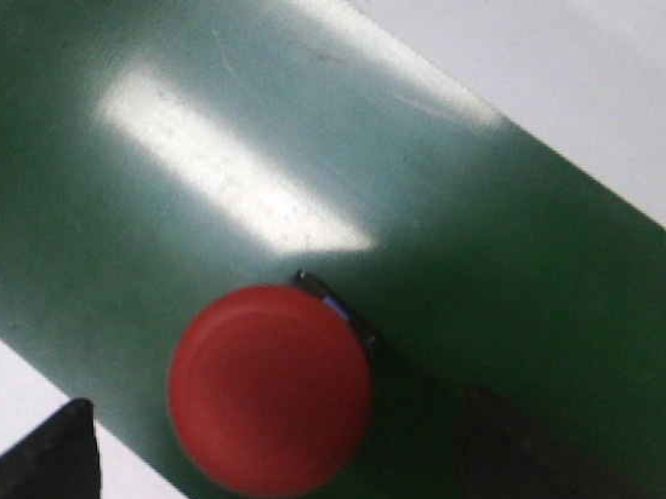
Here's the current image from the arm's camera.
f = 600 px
**teleop here, will the red button at 271,394 fit between the pads at 9cm open? Return a boolean.**
true

**Work out how far the red button at 271,394 is from the camera's viewpoint. Use cm. No need to be exact. Leave out the unit.**
12

